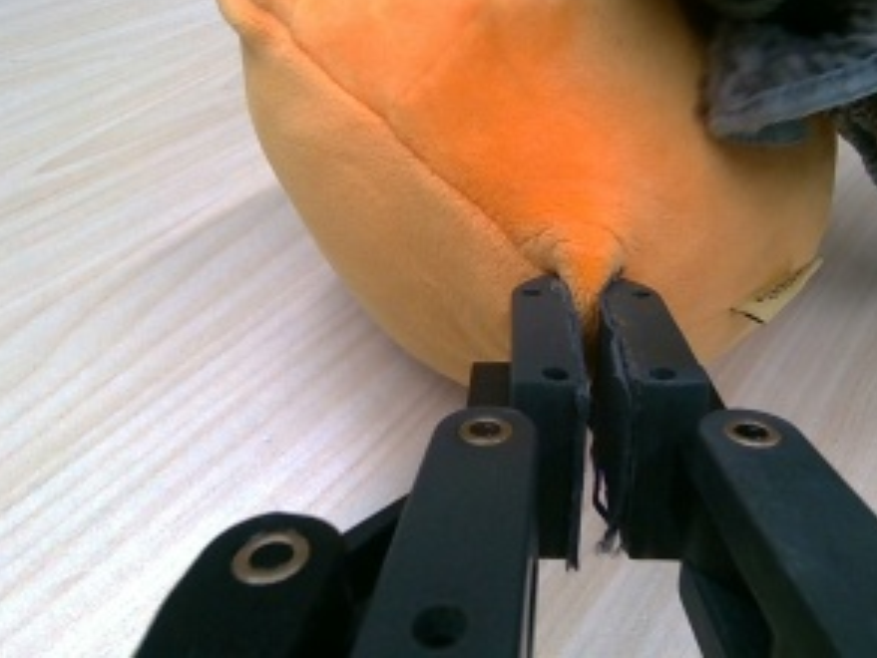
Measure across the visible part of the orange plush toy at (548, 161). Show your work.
Physical span ≈ 12.5 cm
Edge pixels: (270, 161), (830, 161)
Span in pixels = 830 - 270 = 560 px
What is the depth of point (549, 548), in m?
0.081
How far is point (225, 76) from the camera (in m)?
0.263
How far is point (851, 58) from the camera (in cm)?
12.0
